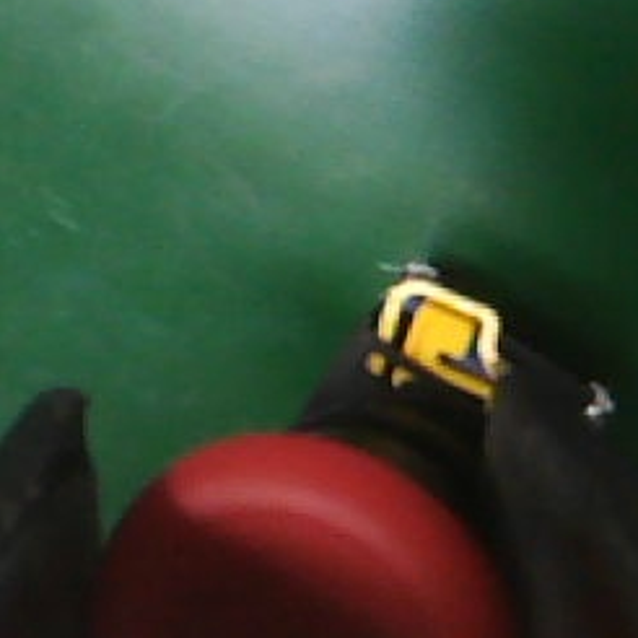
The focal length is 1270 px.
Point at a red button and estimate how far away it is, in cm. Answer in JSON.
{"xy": [302, 631], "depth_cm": 9.4}
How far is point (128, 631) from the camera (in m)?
0.097
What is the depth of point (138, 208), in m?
0.185
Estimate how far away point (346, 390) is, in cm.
12.5
